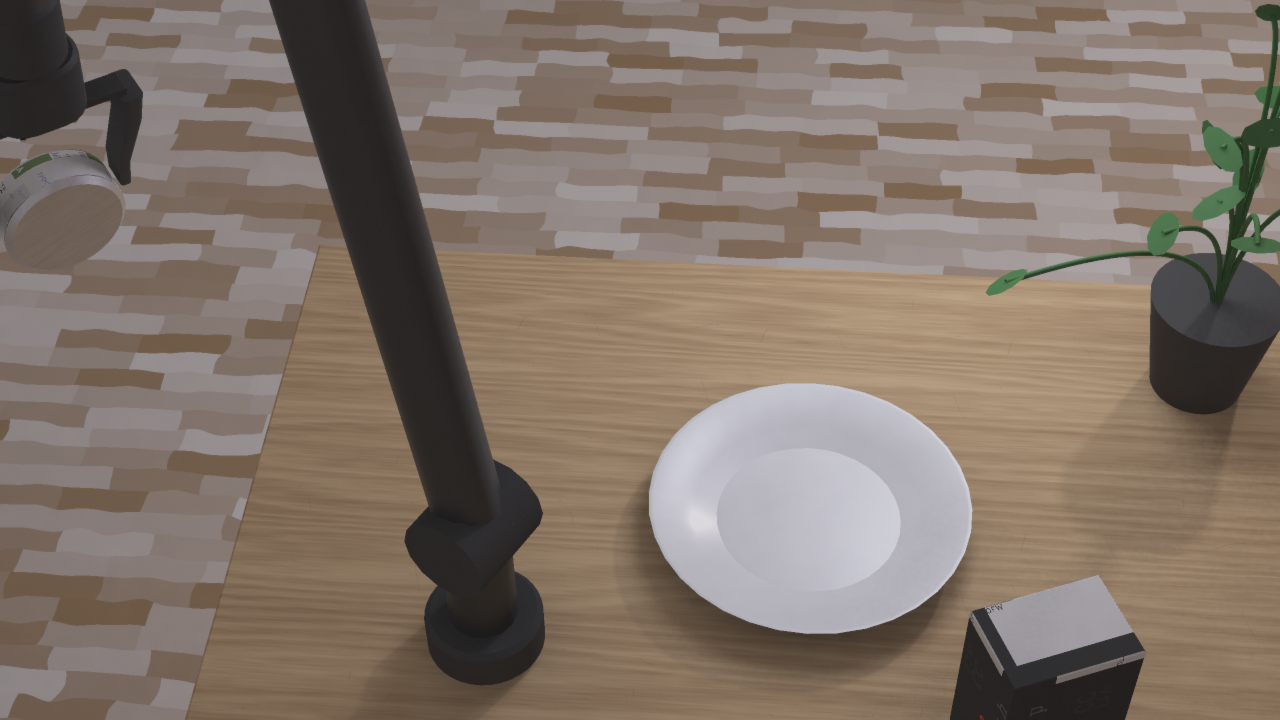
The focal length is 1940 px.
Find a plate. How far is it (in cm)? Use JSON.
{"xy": [810, 508], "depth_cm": 143.1}
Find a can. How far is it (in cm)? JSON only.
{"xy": [58, 209], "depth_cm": 128.3}
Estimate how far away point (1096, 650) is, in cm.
115.0
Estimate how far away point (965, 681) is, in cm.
120.9
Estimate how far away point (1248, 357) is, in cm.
143.8
